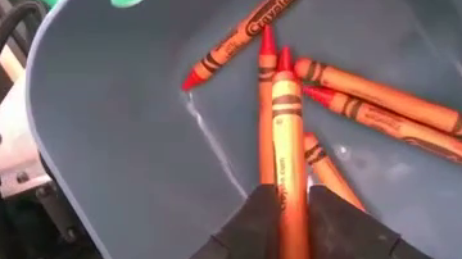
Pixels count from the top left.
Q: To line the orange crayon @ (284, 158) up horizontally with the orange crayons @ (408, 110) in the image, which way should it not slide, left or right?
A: Left
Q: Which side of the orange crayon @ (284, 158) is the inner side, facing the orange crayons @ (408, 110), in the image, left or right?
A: Right
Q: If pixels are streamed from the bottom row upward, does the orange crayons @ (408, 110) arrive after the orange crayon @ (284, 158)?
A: Yes
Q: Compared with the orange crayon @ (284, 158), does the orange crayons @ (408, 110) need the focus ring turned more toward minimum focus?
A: No
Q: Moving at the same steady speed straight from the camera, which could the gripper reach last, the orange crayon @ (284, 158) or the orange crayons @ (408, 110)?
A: The orange crayons
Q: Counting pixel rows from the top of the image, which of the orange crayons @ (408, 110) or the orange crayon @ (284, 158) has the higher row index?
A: The orange crayon
